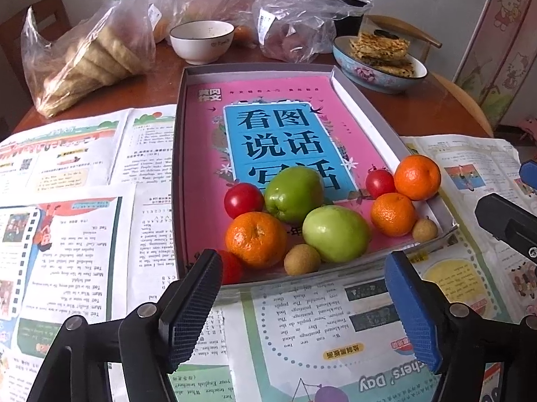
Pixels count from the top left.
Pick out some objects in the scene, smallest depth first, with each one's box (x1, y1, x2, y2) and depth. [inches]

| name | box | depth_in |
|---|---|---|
| red tomato | [217, 250, 243, 285] | 6.5 |
| green fruit | [284, 244, 321, 276] | 7.1 |
| green fruit | [302, 205, 371, 263] | 7.4 |
| red tomato | [224, 183, 264, 219] | 8.0 |
| green fruit | [264, 166, 324, 225] | 8.2 |
| red tomato | [365, 169, 396, 199] | 9.9 |
| white bowl | [170, 21, 234, 65] | 14.6 |
| stacked brown flatbread | [350, 33, 414, 77] | 16.4 |
| blue floral bowl | [333, 36, 427, 94] | 16.6 |
| wooden chair | [366, 15, 493, 138] | 44.7 |

